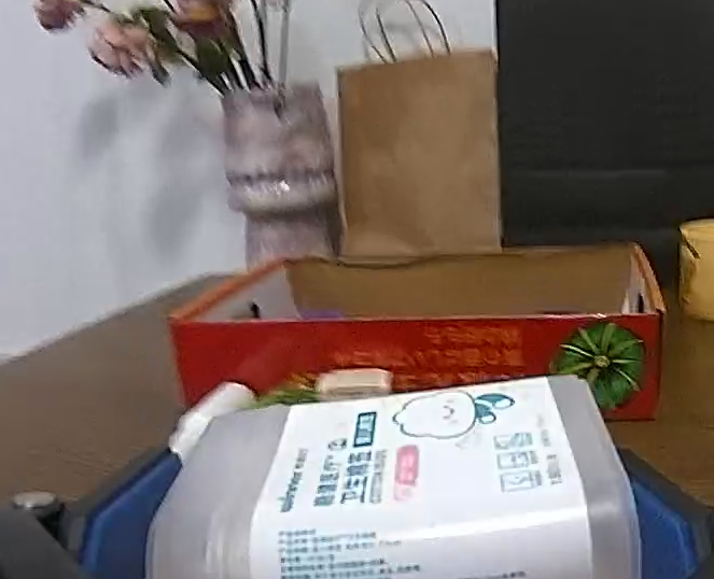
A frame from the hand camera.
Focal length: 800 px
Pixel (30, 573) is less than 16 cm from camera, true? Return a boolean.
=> True
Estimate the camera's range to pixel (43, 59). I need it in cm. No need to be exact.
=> ~115 cm.
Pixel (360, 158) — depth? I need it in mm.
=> ~943 mm.
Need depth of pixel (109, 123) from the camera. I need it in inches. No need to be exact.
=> ~44 in.
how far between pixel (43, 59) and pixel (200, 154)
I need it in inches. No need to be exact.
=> ~13 in.
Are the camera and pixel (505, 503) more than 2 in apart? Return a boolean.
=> True
